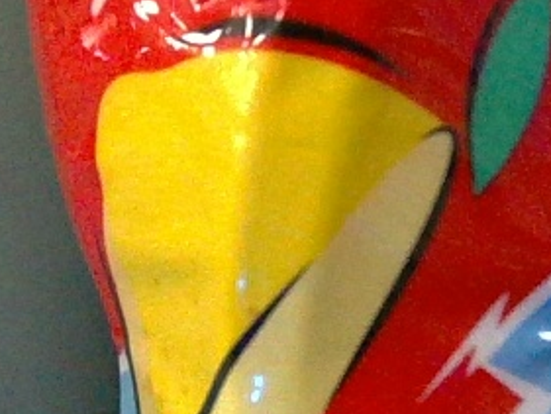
How far is the drink at (355,207) from me, looking through this camera? A rough figure will do.
approximately 60 millimetres

Estimate the true distance between pixel (542,261) and the drink at (355,207). A rough figure will do.
approximately 17 millimetres

From pixel (383,263), how far is pixel (359,108)? A rough figure will do.
approximately 12 millimetres

I need to know: is pixel (520,277) over 100 millimetres from the camera?
no

Along the viewing direction, how far away is pixel (383,263)? A rough figure will do.
approximately 61 millimetres

In this photo, does pixel (193,150) lie less than 30 millimetres from the point the shot was taken from?
no

Tell me the distance from the viewpoint to pixel (191,363). A rough figure will do.
approximately 64 millimetres

At what distance from the camera does pixel (359,108) appear? A rough figure will do.
approximately 60 millimetres

